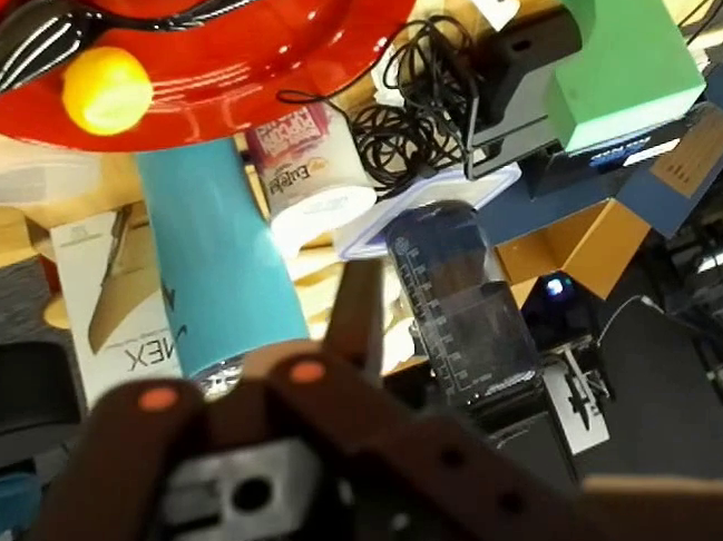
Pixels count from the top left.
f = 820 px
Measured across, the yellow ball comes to two inches.
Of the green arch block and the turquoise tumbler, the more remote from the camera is the turquoise tumbler.
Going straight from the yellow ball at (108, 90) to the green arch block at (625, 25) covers eleven inches.
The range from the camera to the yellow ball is seventeen inches.
